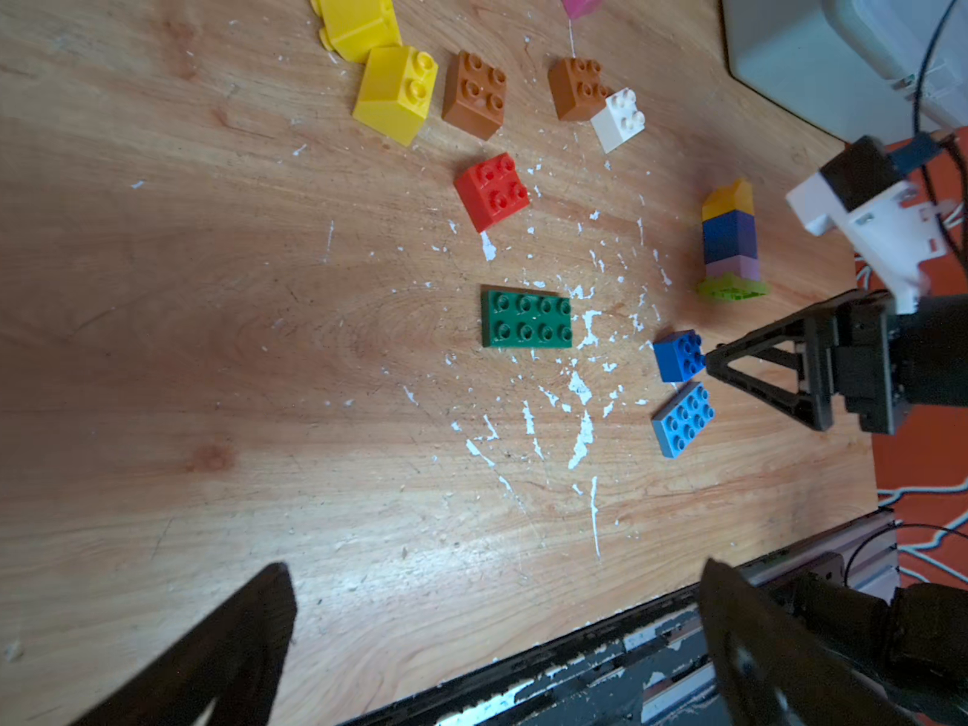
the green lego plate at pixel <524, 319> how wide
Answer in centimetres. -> Around 3.2 cm, I'd say.
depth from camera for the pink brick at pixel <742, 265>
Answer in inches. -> Looks like 14.0 in.
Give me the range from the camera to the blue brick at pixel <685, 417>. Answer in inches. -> Around 12.8 in.
